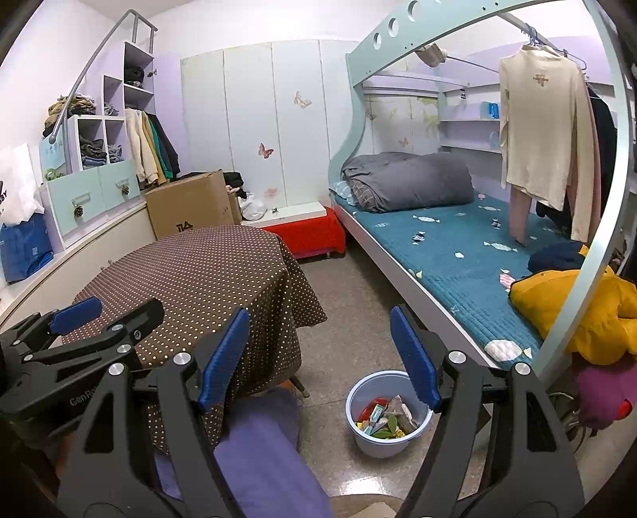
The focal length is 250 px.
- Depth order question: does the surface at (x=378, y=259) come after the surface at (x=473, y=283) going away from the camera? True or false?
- True.
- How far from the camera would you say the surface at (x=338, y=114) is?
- Around 5.9 feet.
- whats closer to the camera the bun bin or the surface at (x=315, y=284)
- I can't find the bun bin in this picture.
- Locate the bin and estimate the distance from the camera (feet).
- (x=388, y=442), 1.4 feet
